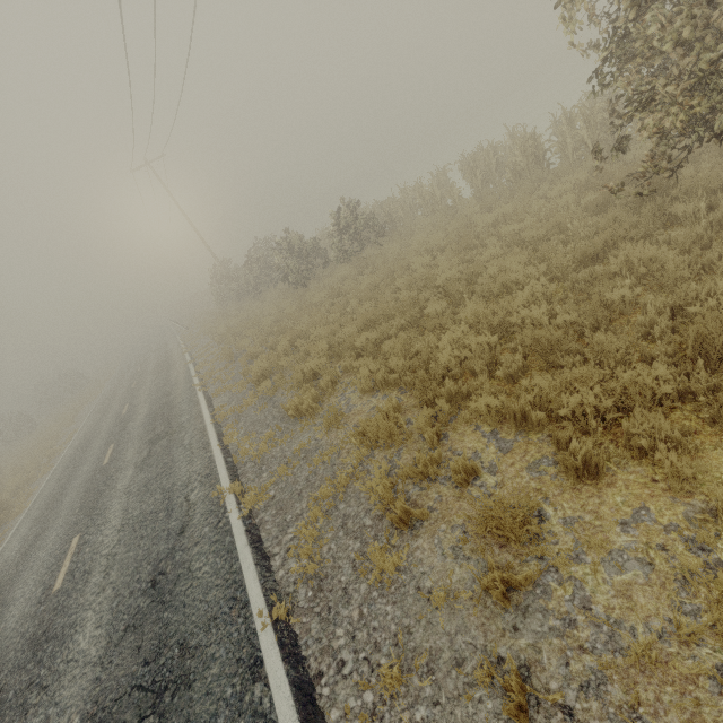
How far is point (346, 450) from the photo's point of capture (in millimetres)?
6062

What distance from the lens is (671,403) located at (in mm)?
3664

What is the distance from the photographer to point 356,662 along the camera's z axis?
3.36 m

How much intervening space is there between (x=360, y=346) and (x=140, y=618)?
20.1ft

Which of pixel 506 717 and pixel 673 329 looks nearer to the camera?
pixel 506 717

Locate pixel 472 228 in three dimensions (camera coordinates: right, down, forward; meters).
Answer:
(3.63, -4.33, 11.79)

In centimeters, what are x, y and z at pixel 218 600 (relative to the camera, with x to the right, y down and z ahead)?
(-183, 306, 463)

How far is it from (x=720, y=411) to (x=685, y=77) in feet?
15.8

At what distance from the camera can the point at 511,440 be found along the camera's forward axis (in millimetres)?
4500

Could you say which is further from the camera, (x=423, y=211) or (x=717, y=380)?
(x=423, y=211)

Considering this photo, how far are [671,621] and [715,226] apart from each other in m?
6.03

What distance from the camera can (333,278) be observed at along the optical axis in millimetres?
15656

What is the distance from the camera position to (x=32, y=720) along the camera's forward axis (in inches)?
179

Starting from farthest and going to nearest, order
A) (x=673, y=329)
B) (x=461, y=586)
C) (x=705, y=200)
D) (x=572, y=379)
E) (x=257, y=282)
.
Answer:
(x=257, y=282) > (x=705, y=200) > (x=673, y=329) > (x=572, y=379) > (x=461, y=586)

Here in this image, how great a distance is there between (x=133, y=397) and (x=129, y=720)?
18.3m

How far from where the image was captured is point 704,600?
2.51m

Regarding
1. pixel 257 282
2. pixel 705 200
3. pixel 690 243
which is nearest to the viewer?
pixel 690 243

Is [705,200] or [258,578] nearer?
[258,578]

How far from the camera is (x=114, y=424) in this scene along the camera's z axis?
16.3 metres

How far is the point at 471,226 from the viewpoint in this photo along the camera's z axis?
39.0 ft
